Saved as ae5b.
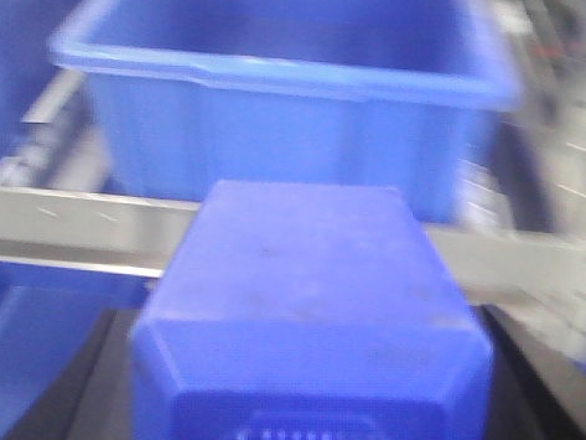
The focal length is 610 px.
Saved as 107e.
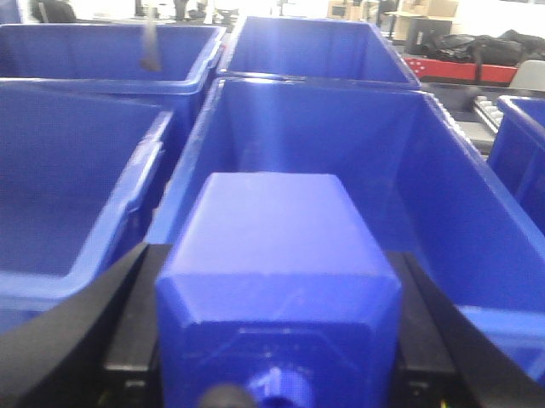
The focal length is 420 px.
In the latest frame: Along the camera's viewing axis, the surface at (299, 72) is 43.9 inches out.
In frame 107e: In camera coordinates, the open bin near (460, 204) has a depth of 20.3 inches.
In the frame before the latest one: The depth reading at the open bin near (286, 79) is 18.6 inches.
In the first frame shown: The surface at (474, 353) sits 2.9 inches from the camera.
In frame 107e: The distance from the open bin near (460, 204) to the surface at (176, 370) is 20.2 inches.
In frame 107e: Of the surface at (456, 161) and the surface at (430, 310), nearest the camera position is the surface at (430, 310).
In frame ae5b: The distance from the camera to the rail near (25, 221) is 23.6 inches.
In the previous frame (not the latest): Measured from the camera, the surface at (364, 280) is 3.4 inches away.
